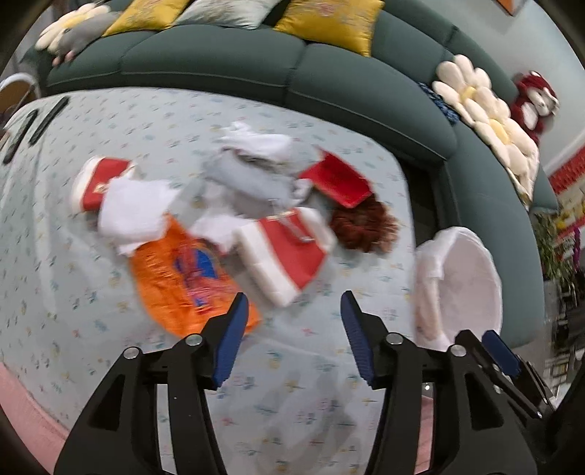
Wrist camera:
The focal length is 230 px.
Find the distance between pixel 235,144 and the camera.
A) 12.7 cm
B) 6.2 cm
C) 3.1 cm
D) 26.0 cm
D)
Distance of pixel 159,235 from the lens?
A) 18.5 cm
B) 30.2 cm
A)
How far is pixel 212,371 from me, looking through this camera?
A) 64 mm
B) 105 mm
A)
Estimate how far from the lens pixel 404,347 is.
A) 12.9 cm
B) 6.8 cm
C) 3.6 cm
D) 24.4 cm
B)
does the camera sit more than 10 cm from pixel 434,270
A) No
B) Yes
B)
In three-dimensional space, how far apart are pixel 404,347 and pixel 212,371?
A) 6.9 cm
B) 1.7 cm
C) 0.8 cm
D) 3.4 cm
A)
